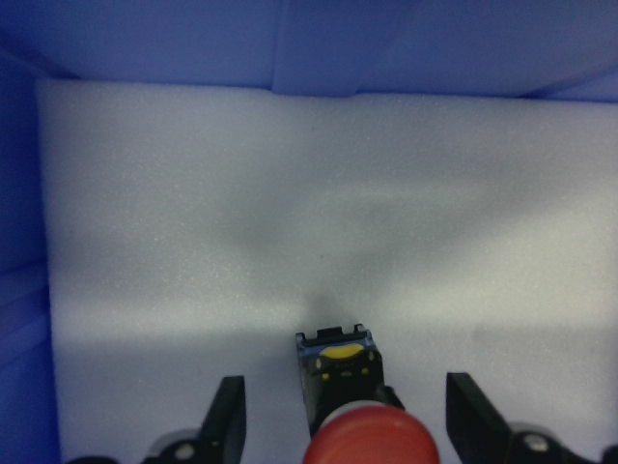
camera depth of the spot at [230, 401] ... 5.3 inches
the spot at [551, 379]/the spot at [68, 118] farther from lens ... The spot at [551, 379]
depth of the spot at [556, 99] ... 7.6 inches
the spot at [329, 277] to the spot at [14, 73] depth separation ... 1.6 inches
